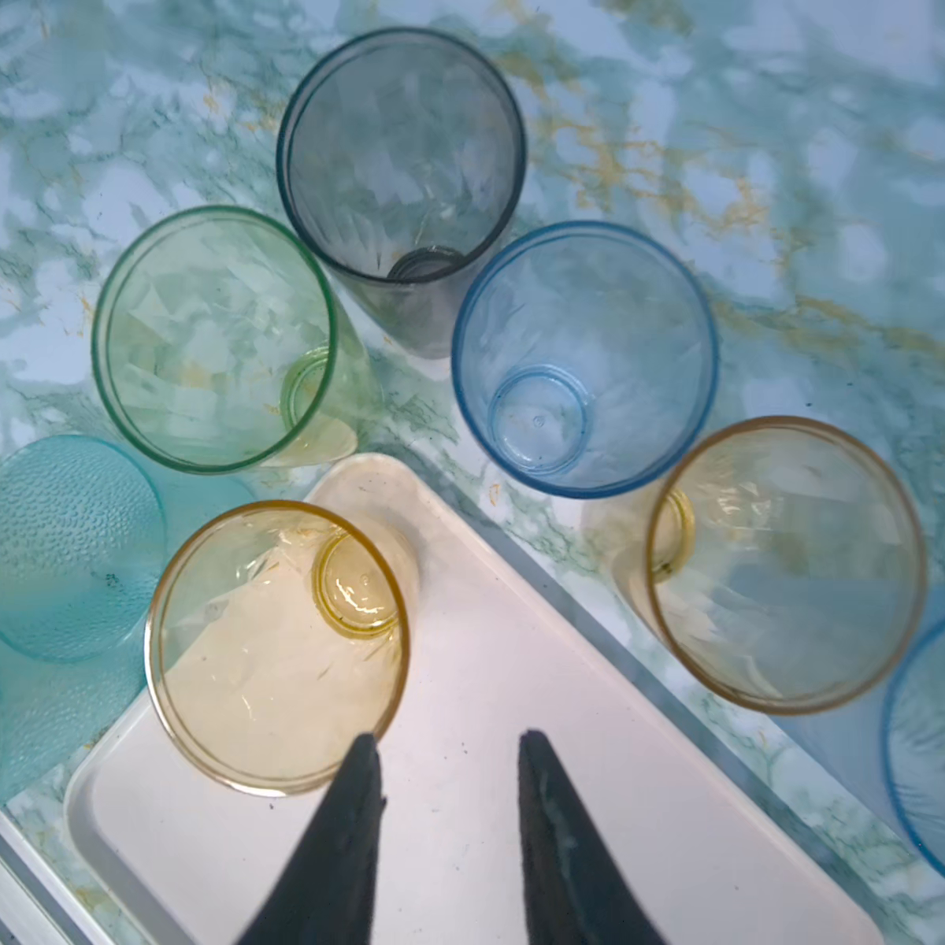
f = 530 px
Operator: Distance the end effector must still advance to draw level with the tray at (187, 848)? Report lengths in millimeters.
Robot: 114 mm
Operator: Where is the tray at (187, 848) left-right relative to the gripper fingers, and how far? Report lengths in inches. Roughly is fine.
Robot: left by 6 in
